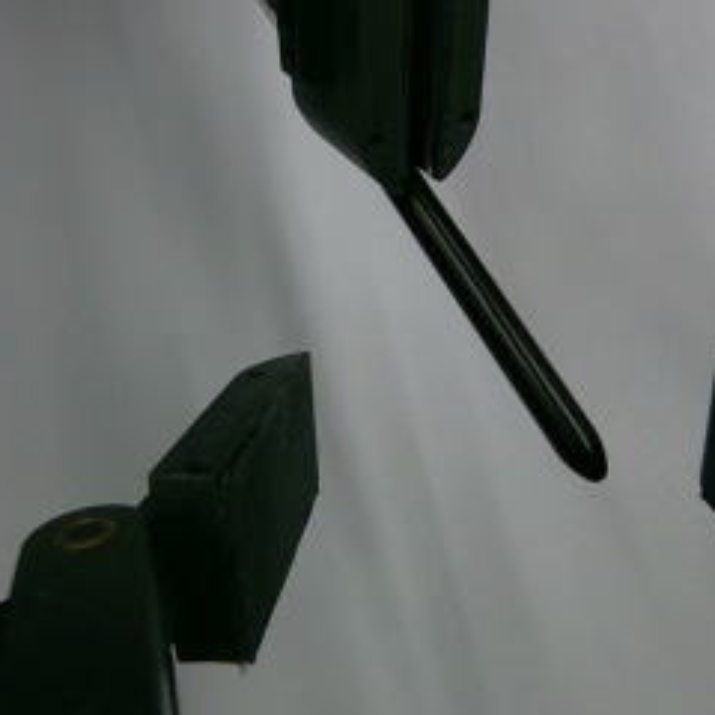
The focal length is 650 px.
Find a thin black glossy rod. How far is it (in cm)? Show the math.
Position in the image: (531, 376)
Opposite edges: (405, 184), (600, 477)
Span in pixels = √((600 − 405)² + (477 − 184)²) = 352 px
Real span ≈ 6.0 cm
Depth = focal length × real span ÷ span in pixels = 650 × 6.0 ÷ 352 = 11.1 cm
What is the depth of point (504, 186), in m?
0.218
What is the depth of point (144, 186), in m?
0.181
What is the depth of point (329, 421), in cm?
18.0
